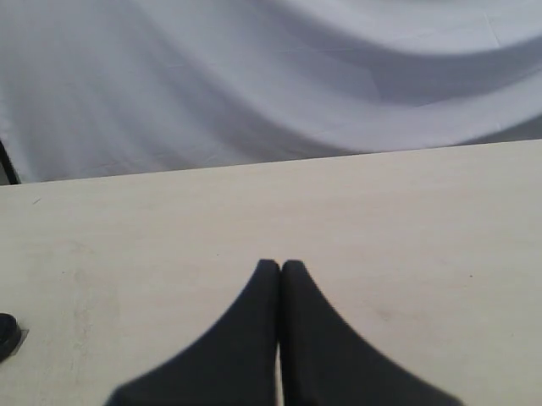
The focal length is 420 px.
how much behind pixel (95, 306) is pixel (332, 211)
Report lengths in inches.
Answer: 4.7 inches.
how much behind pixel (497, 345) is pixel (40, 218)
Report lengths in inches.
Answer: 9.6 inches.
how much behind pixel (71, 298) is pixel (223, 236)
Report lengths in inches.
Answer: 3.0 inches.
